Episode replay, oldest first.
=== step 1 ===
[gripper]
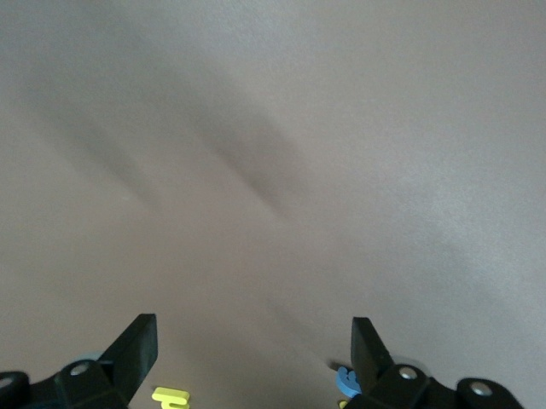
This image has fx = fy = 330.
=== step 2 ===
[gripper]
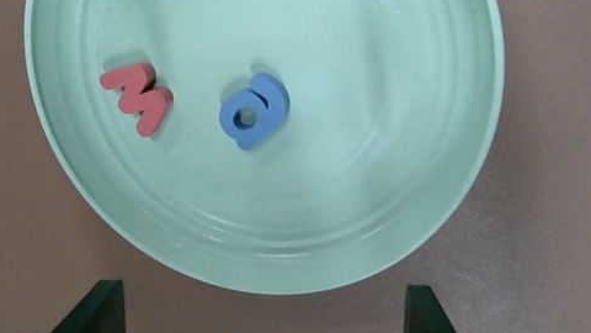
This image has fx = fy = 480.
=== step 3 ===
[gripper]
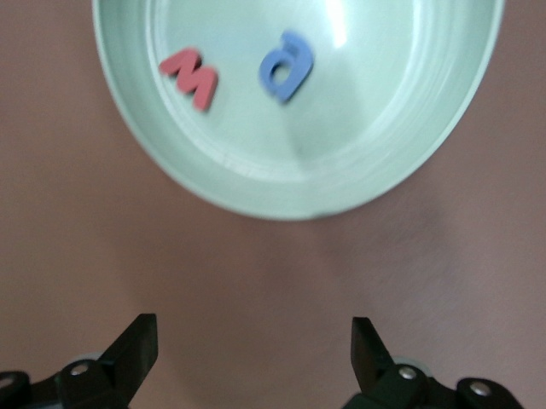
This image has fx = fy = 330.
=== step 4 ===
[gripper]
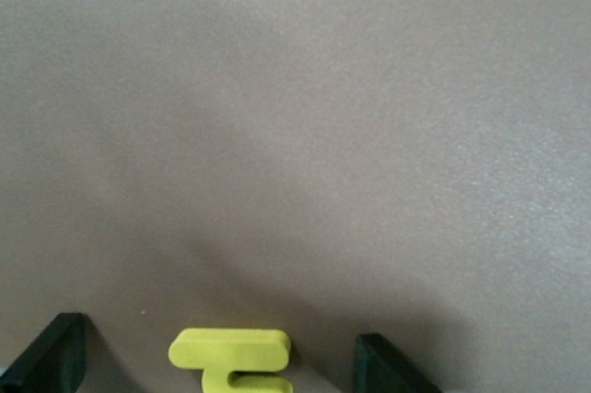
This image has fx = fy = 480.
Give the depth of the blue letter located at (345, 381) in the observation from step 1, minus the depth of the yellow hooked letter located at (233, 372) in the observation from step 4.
142 millimeters

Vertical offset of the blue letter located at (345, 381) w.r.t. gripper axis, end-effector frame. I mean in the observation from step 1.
93 millimeters down

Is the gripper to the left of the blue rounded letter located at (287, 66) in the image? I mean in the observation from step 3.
yes

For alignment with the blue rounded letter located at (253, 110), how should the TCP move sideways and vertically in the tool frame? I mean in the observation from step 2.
9 millimeters to the left, then 65 millimeters up

